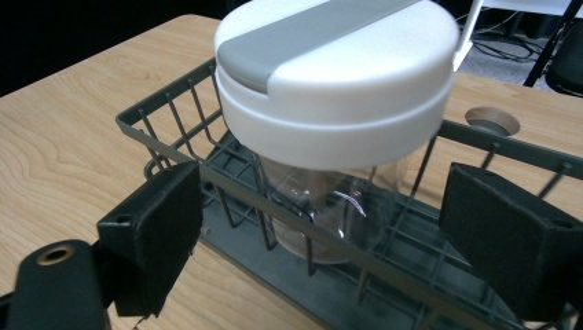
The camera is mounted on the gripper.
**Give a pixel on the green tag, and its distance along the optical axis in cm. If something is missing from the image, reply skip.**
skip

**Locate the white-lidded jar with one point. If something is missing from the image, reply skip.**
[330, 117]

